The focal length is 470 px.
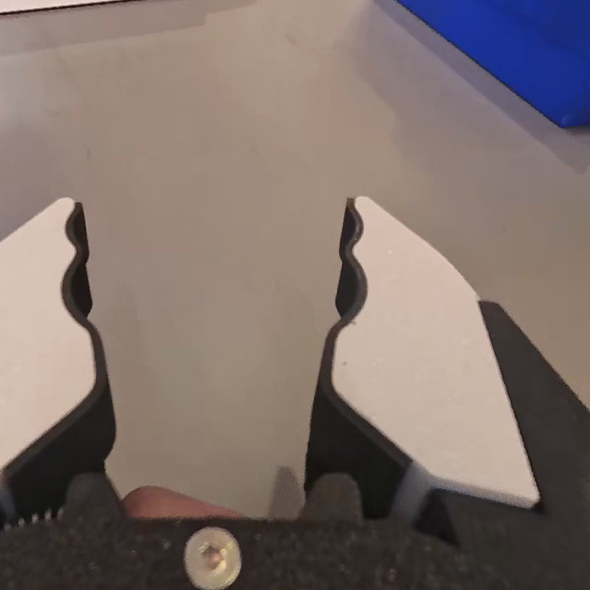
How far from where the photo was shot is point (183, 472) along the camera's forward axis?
0.613 ft

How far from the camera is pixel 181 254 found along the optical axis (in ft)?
0.80

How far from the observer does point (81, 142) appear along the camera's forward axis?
10.82 inches

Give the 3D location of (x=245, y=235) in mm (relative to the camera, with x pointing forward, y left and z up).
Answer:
(259, 30, 35)

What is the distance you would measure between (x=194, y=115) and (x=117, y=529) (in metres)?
0.30

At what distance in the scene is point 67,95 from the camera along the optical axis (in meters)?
0.30

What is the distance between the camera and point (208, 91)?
1.086 feet

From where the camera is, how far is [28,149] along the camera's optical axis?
0.26m

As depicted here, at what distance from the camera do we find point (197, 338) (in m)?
0.22

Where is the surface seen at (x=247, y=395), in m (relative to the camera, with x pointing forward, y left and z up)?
(0.210, 0.023, -0.042)

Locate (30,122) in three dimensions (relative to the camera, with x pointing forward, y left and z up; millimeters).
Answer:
(276, 178, 115)

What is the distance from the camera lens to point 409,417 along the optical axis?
7.4 cm

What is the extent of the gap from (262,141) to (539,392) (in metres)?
0.26

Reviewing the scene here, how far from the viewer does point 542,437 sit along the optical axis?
75 mm
